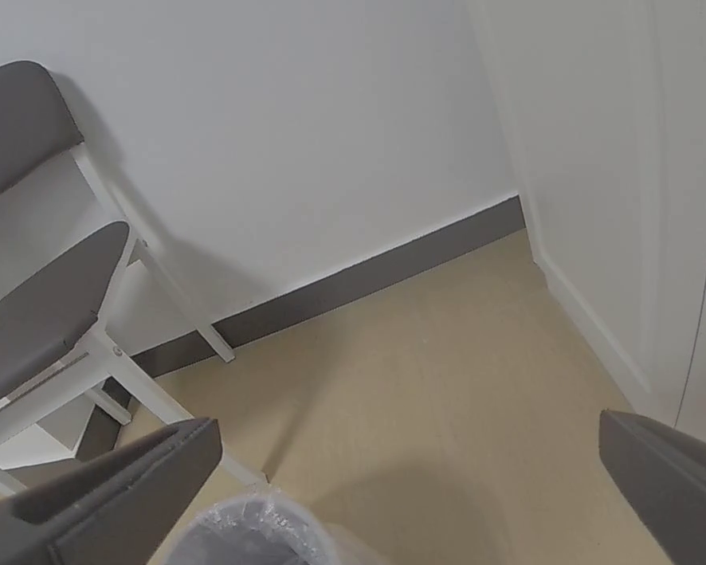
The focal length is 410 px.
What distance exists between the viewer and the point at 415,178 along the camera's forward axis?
812mm

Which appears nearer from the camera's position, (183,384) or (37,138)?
(37,138)

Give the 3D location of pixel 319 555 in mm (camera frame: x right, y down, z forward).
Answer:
(-37, 258, 362)

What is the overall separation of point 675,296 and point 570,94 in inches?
7.74

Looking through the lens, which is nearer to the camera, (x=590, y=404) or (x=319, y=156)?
(x=590, y=404)

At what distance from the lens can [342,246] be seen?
2.944 feet

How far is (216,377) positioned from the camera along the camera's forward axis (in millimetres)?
989

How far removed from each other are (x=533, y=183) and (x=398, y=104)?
12.53 inches

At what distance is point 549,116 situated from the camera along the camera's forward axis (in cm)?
37.3

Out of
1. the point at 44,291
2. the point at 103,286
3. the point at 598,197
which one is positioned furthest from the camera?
the point at 44,291

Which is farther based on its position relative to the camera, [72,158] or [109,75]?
[72,158]

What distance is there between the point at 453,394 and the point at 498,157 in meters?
0.483

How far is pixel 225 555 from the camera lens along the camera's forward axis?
43.9 cm

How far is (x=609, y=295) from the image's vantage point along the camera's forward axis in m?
0.425

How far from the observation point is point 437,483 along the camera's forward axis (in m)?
0.595

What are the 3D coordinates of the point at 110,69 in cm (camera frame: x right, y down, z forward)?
(-44.8, -36.1, 62.7)

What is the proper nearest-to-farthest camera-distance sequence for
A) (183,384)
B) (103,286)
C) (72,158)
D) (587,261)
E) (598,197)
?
(598,197) → (587,261) → (103,286) → (72,158) → (183,384)

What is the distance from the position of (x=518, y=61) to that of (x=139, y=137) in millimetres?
673

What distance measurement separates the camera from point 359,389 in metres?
0.791

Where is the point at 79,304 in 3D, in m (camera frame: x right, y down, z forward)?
(-0.350, 0.037, 0.485)

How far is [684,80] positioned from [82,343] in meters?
0.636

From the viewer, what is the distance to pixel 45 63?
1.971 ft

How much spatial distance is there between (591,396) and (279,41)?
77.5 centimetres
